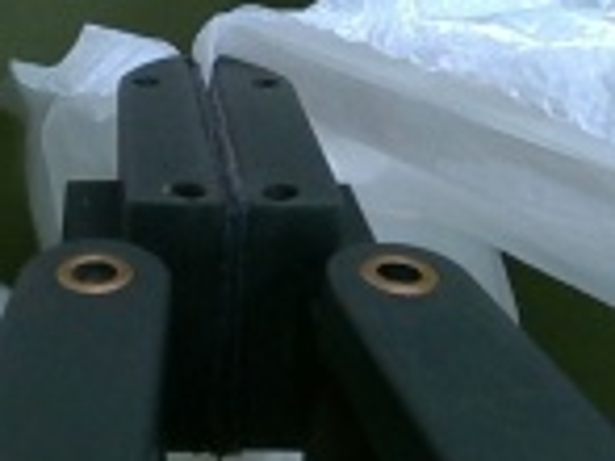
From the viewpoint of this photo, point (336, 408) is 0.081 m away.
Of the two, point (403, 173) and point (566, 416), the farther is point (403, 173).
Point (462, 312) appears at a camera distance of 0.076 m.
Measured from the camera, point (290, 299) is 0.089 m away.
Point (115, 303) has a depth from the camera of 0.072 m.
